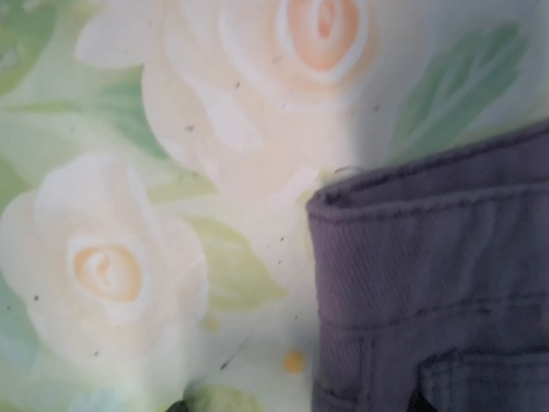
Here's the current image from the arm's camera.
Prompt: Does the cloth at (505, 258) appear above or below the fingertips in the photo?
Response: above

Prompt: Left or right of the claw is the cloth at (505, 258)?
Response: right

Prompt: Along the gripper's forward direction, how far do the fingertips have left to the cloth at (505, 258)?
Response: 0.3 inches

